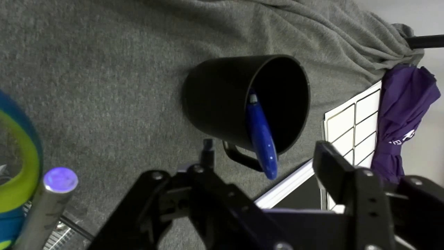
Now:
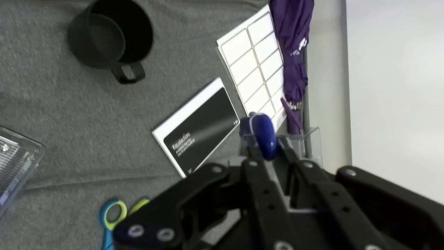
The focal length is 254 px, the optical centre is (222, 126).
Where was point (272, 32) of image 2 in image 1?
[375, 112]
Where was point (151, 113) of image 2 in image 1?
hidden
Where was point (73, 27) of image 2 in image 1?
[200, 79]
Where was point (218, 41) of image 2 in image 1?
[326, 114]
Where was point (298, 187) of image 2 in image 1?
on the gripper
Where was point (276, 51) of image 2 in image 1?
[373, 134]
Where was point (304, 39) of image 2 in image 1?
[413, 130]
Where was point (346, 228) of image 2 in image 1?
on the gripper
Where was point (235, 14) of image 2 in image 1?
[350, 86]
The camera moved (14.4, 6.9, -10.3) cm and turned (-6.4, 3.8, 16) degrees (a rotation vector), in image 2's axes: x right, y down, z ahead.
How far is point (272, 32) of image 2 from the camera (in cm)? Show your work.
Same point in image 1: (375, 112)
Lens distortion: small
Without the rotation = (375, 112) rotated by (6.4, -3.8, -16) degrees = (343, 46)
Parallax in x = 343 - 272 = 71 px
Pixels from centre = 343 - 222 = 121 px
Depth = (focal length × move right - pixels from centre × move ahead) / parallax = (254 × 14.4 - 121 × (-10.3)) / 71 = (3657.6 - (-1246.3)) / 71 = 4903.9 / 71 = 69.1 cm
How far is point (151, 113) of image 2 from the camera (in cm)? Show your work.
Same point in image 1: hidden, so can't triangulate
Estimated depth ≈ 46.1 cm
